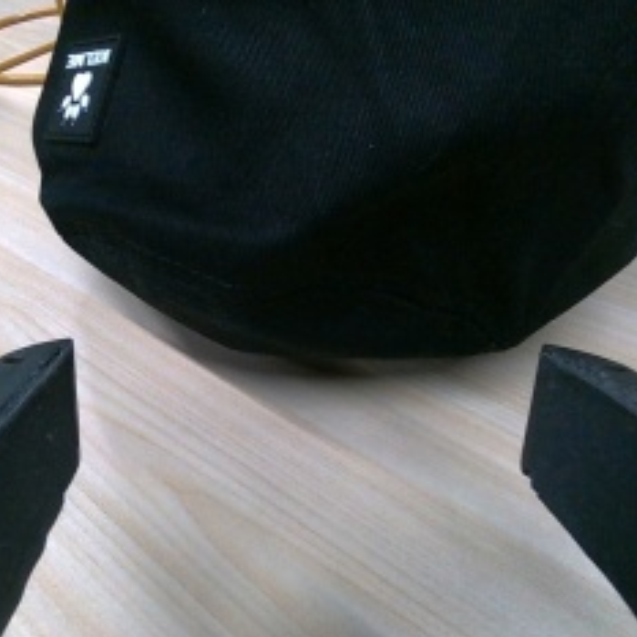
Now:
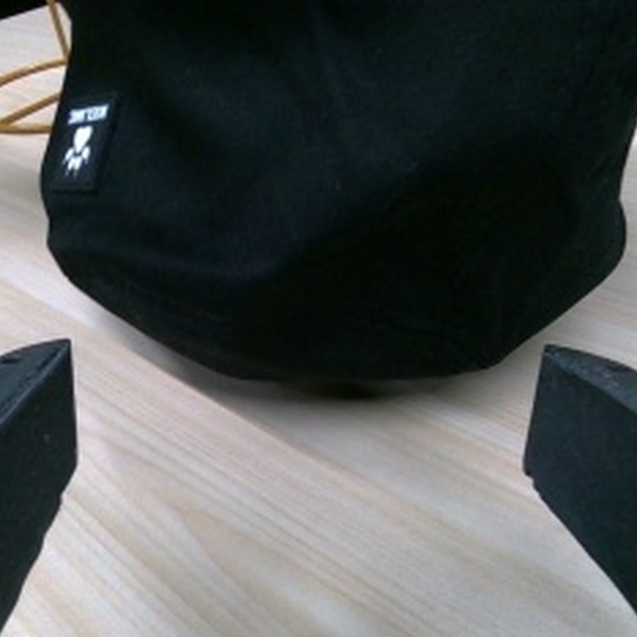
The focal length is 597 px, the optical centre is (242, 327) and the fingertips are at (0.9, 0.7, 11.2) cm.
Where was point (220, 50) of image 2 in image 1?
out of view
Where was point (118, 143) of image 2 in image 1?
[122, 91]
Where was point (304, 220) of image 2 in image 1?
[330, 181]
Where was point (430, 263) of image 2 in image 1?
[460, 236]
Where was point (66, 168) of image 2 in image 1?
[63, 116]
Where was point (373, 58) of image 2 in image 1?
[417, 3]
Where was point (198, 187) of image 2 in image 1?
[209, 141]
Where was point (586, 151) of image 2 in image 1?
out of view
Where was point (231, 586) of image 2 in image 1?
[229, 570]
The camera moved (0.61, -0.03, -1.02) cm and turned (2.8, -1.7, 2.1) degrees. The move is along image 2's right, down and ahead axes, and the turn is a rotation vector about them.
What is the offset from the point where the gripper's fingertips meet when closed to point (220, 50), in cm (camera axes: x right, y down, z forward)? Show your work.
Same point in image 1: out of view, so can't triangulate
Estimated depth ≈ 14.3 cm
Right of the camera = (x - centre x) · depth / focal length = (220 - 242) · 14.3 / 597 = -0.5 cm
Down from the camera = (y - centre y) · depth / focal length = (50 - 327) · 14.3 / 597 = -6.6 cm
Offset = (right, down, depth) - fingertips = (-0.5, -6.6, 14.3) - (0.9, 0.7, 11.2) = (-1.4, -7.3, 3.1) cm
Between the fingers? no
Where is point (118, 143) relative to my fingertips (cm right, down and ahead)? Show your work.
Same point in image 1: (122, 91)
Lens distortion: small
Without the rotation = (122, 91) rotated by (-2.8, 1.7, -2.1) degrees = (134, 129)
Shift in x = 134 - 118 = 16 px
Pixels from centre = 134 - 242 = -108 px
Depth = (focal length · move right - pixels from centre · move ahead) / shift = (597 · 0.61 - (-108) · (-1.02)) / 16 = (364.17 - 110.16) / 16 = 254.01 / 16 = 15.9 cm
Right of the camera = (x - centre x) · depth / focal length = (118 - 242) · 15.9 / 597 = -3.3 cm
Down from the camera = (y - centre y) · depth / focal length = (143 - 327) · 15.9 / 597 = -4.9 cm
Offset = (right, down, depth) - fingertips = (-3.3, -4.9, 15.9) - (0.9, 0.7, 11.2) = (-4.2, -5.6, 4.7) cm
Between the fingers? no
